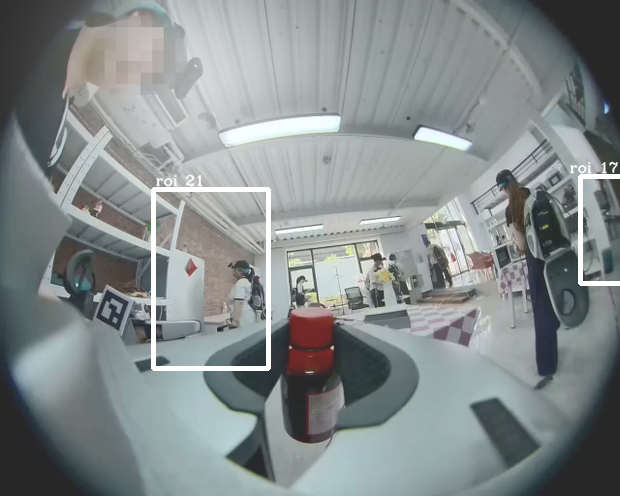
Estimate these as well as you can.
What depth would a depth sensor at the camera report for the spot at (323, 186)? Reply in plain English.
About 283 cm.
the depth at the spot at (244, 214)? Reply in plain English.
The camera is 342 cm from the spot at (244, 214).
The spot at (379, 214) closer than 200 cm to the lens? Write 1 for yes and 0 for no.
0
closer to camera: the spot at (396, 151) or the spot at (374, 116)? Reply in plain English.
The spot at (374, 116), I think.
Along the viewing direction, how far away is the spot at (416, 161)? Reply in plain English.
It's about 222 cm away.
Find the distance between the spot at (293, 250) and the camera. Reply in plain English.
That's 506 cm.
